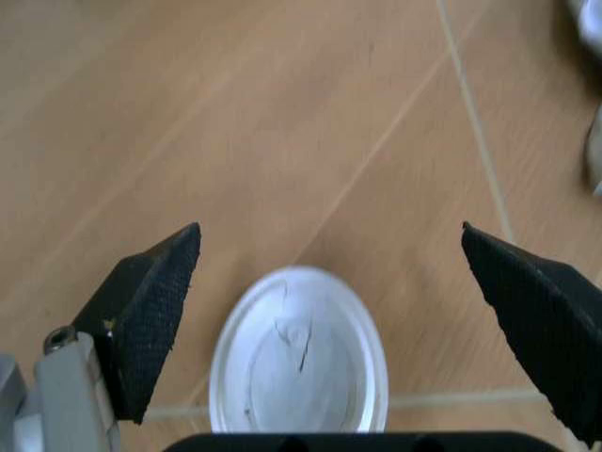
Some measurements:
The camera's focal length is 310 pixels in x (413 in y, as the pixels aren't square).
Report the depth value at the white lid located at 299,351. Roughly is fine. From the viewpoint of this photo, the white lid located at 299,351 is 188 mm away.
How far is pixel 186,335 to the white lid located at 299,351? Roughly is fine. Between pixel 186,335 and the white lid located at 299,351, the distance is 79 mm.
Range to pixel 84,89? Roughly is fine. The z-distance from the camera to pixel 84,89 is 304 mm.
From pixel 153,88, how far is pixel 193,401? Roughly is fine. The Euclidean distance from pixel 153,88 to pixel 193,401 measures 223 mm.
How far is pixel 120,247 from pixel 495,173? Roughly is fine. Taking depth into account, pixel 120,247 and pixel 495,173 are 290 mm apart.
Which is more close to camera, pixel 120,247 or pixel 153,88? Measured from the camera, the closer of pixel 120,247 and pixel 153,88 is pixel 120,247.
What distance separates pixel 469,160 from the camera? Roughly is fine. The camera is separated from pixel 469,160 by 231 mm.
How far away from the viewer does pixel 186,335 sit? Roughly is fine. Seen from the camera, pixel 186,335 lies at a depth of 206 mm.
